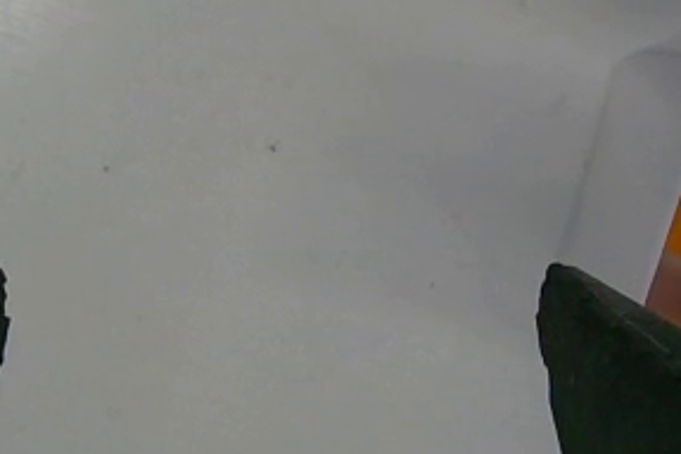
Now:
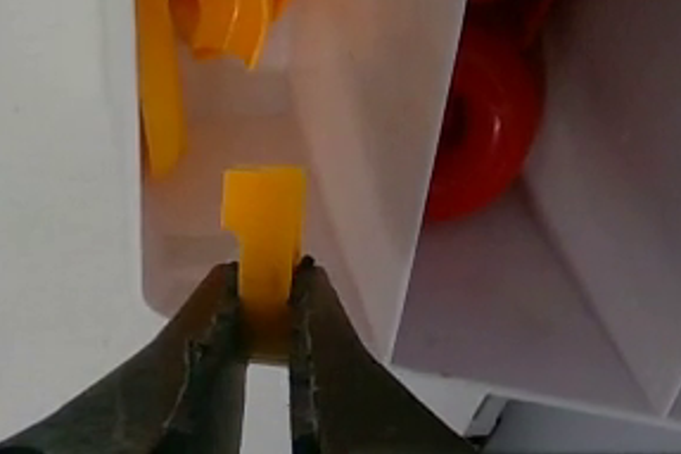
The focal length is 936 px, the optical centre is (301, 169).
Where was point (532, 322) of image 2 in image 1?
out of view
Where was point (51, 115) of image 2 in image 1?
[516, 274]
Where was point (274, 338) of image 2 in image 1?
moved
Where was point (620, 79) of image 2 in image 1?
out of view
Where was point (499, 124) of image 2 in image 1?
out of view
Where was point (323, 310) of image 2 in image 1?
on the gripper
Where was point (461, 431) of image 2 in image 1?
on the gripper
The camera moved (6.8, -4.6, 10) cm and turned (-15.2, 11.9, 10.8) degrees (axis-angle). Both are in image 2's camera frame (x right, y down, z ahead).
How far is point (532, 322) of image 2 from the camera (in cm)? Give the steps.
Match in image 1: out of view, so can't triangulate
Depth ≈ 19.9 cm
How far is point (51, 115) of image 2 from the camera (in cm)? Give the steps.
Match in image 1: (516, 274)
Lens distortion: small
Without the rotation = (516, 274) rotated by (15.2, -11.9, -10.8) degrees = (311, 2)
Shift in x = 311 - 51 = 260 px
Pixels from centre = 311 - 301 = 10 px
Depth = (focal length · move right - pixels from centre · move ahead) / shift = (936 · 6.8 - 10 · 10) / 260 = (6364.8 - 100) / 260 = 6264.8 / 260 = 24.1 cm
